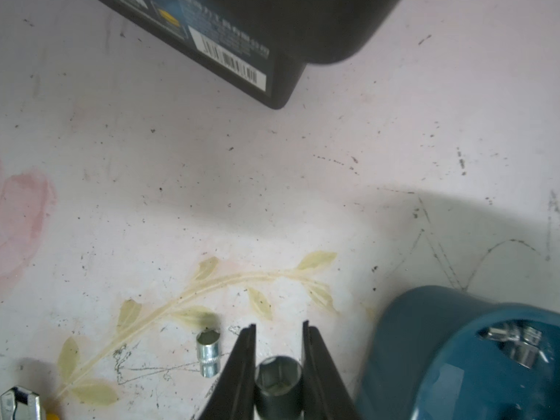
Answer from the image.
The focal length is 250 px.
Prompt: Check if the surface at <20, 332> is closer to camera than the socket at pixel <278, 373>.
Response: no

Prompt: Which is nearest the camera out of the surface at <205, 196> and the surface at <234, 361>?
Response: the surface at <234, 361>

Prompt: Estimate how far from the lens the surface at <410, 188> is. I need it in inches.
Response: 7.0 in

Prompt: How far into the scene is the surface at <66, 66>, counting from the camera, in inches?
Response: 5.9 in

